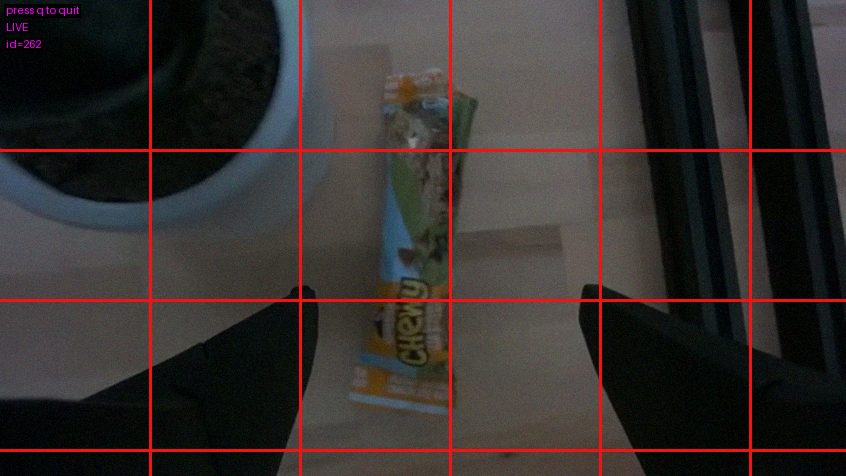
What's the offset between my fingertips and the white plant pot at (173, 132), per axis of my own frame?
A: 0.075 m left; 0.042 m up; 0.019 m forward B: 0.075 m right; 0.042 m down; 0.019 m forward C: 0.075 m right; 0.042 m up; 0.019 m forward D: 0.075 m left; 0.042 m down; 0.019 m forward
A
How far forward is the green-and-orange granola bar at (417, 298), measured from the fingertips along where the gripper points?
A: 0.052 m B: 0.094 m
A
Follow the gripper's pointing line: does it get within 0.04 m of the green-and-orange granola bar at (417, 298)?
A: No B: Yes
B
